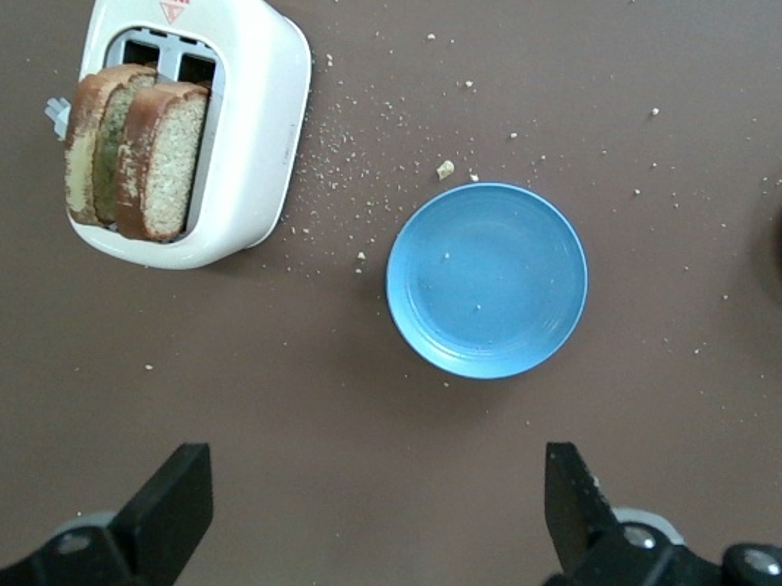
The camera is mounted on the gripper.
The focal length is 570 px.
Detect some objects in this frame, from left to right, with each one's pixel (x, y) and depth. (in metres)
bread slice: [101, 101]; 0.340 m
bread slice: [157, 157]; 0.351 m
blue plate: [486, 280]; 0.575 m

